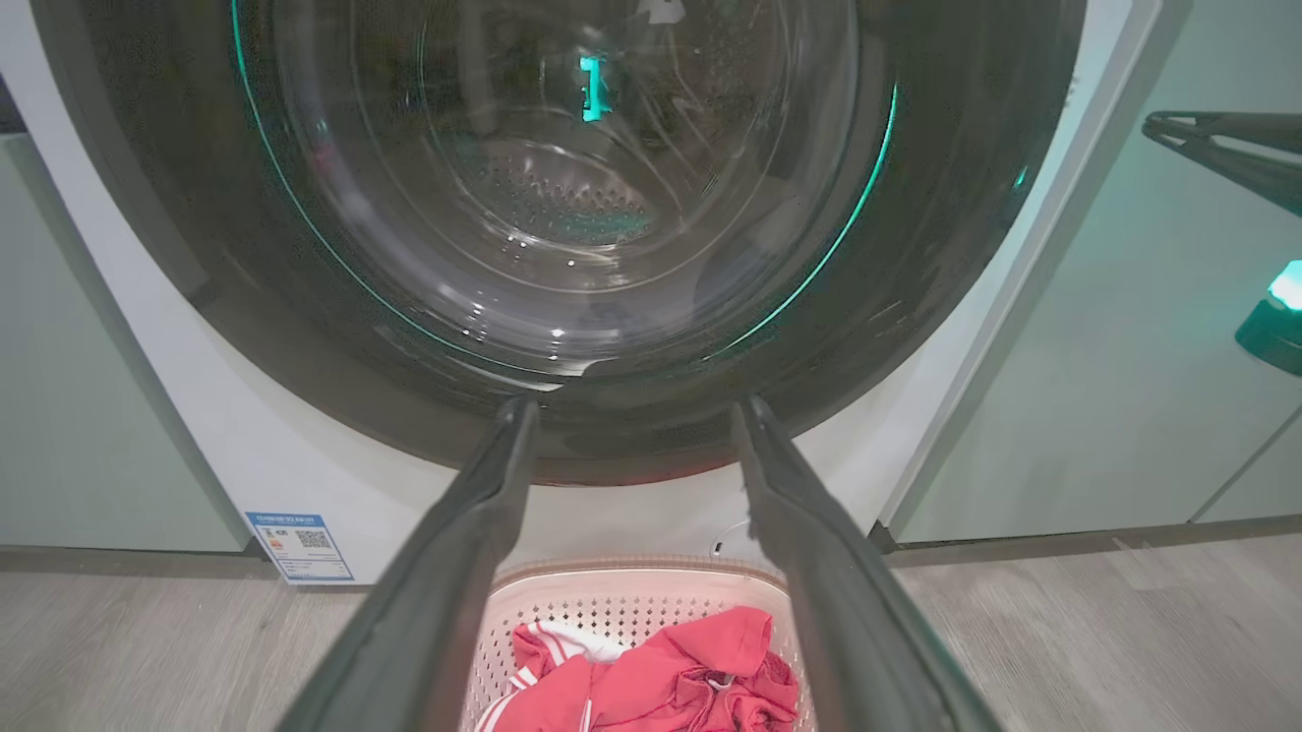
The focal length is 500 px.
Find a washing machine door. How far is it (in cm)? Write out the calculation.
Position in the image: (915, 306)
Opposite edges: (144, 242), (1001, 242)
Apparent span = 1001 - 144 = 857 px
Real span ≈ 47.0 cm
Depth = focal length * real span / apparent span = 500 * 47.0 / 857 = 27.4 cm
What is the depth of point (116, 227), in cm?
28.7
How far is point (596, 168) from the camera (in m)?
0.326
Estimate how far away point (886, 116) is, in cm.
25.9
